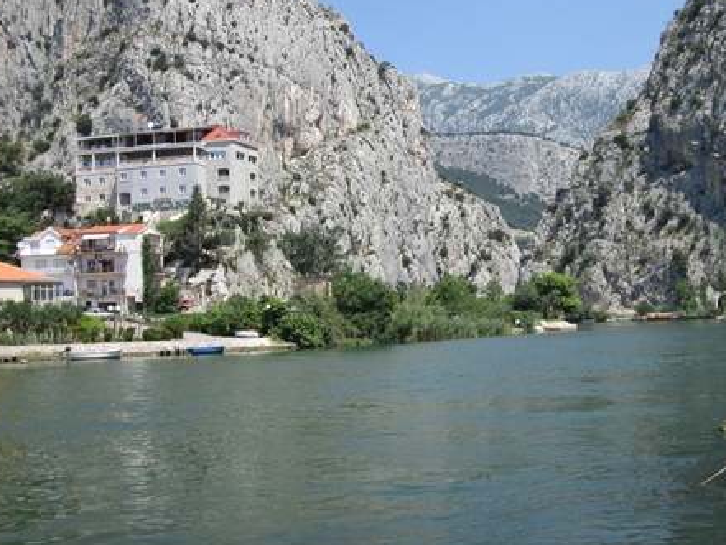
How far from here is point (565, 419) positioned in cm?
3342

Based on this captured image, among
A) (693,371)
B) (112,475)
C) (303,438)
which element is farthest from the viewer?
(693,371)

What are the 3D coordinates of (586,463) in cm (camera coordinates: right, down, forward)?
(584, 498, 2506)

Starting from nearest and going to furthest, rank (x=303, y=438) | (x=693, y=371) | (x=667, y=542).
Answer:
(x=667, y=542), (x=303, y=438), (x=693, y=371)

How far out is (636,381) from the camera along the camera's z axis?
45703 millimetres

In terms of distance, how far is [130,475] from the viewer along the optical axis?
84.2 ft

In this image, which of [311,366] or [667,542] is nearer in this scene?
[667,542]

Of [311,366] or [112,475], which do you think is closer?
[112,475]

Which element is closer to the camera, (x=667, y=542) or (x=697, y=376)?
(x=667, y=542)

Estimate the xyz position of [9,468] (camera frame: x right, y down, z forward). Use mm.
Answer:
(-9748, 5400, 27013)

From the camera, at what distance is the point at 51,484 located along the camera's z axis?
24.6m

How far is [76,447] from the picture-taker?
1210 inches

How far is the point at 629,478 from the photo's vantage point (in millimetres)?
22974

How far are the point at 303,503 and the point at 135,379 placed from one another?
3708 cm

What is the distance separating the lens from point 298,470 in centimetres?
2563

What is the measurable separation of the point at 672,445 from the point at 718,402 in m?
9.65

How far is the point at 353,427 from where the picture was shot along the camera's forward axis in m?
33.1

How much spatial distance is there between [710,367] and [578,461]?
28.2 meters

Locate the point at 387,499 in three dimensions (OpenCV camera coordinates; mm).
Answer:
(558, 5077, 21630)

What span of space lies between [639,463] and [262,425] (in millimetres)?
14424

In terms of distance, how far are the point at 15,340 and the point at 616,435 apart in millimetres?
61354

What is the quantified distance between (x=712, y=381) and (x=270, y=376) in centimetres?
2453

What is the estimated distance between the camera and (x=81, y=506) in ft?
72.0
